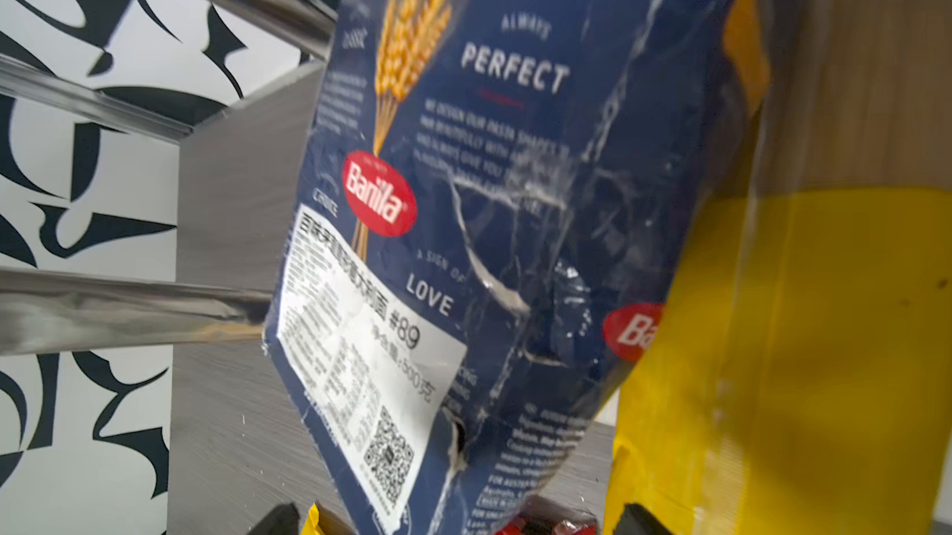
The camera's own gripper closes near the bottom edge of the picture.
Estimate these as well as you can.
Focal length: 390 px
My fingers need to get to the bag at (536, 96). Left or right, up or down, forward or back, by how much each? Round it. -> That's 2 centimeters right, 9 centimeters up and 3 centimeters forward.
